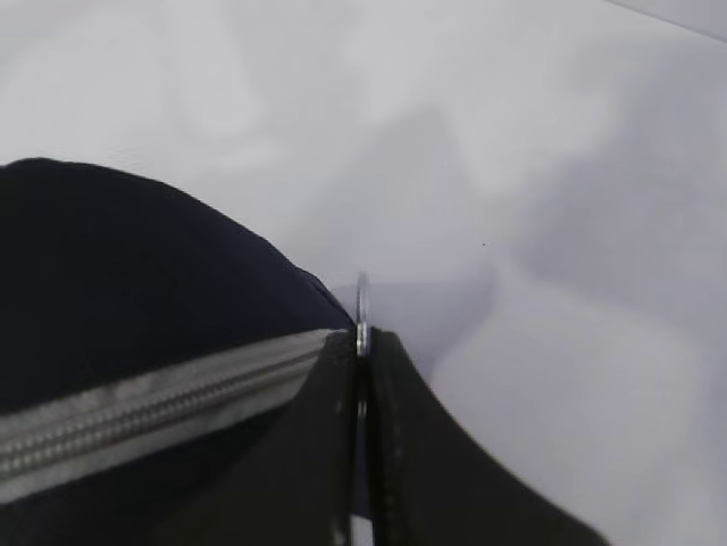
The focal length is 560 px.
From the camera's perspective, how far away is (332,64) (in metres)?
0.416

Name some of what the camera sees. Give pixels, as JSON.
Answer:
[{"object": "small metal pull ring", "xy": [364, 306]}]

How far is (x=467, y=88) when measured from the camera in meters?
0.382

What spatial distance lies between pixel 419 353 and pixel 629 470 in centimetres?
11.3

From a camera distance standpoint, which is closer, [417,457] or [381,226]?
[417,457]

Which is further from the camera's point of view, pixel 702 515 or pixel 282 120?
pixel 282 120

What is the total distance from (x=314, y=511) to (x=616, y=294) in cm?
27.6

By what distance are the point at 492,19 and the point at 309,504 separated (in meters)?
0.408

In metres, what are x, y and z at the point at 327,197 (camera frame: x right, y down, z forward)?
(-0.025, -0.036, 0.363)

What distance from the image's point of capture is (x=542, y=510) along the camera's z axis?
0.061 m

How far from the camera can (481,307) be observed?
0.310 meters

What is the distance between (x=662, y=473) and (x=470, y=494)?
0.791ft

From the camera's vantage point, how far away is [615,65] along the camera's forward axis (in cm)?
36.8

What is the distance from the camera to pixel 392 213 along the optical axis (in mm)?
348

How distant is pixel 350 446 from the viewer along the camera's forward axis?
0.087m

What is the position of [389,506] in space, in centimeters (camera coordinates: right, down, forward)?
(0.3, 2.9, 6.5)

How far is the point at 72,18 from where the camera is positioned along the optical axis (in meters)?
0.498
